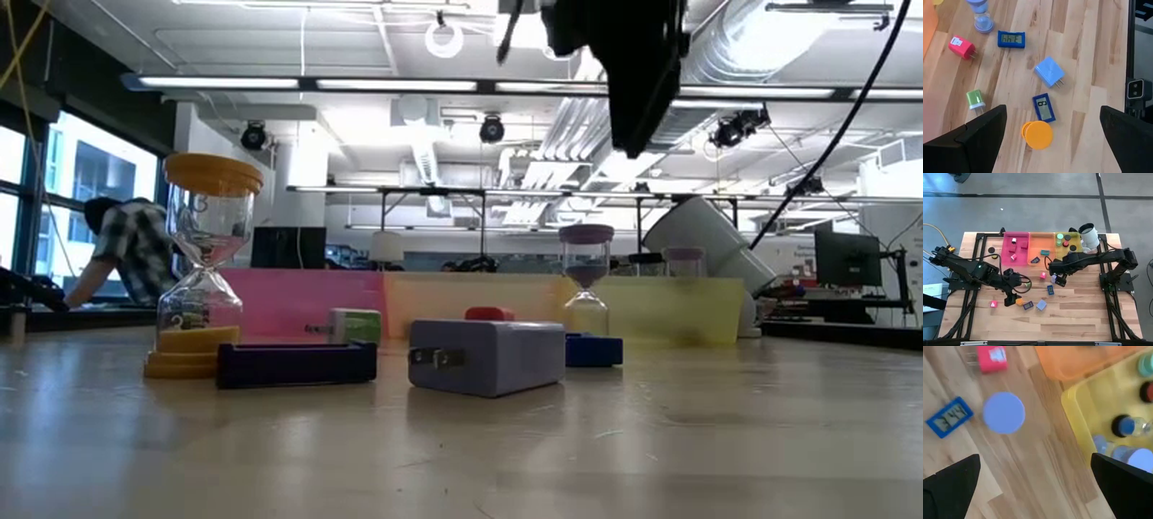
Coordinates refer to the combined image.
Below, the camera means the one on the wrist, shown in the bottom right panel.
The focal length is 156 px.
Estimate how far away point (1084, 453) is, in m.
0.286
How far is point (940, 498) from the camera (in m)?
0.063
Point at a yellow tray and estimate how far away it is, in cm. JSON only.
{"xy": [1079, 418], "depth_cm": 22.9}
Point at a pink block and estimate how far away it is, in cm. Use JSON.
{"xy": [991, 357], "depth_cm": 21.3}
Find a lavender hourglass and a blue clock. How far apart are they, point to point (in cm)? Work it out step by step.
Lavender hourglass: pixel (1004, 412), depth: about 16.1 cm
Blue clock: pixel (949, 416), depth: about 23.3 cm
Gap across the image: about 9.2 cm
Depth gap = 23.3 - 16.1 = 7.2 cm
Distance = sqrt(gap across the image^2 + depth gap^2) = sqrt(9.2^2 + 7.2^2) = 11.7 cm
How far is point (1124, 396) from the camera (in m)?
0.300
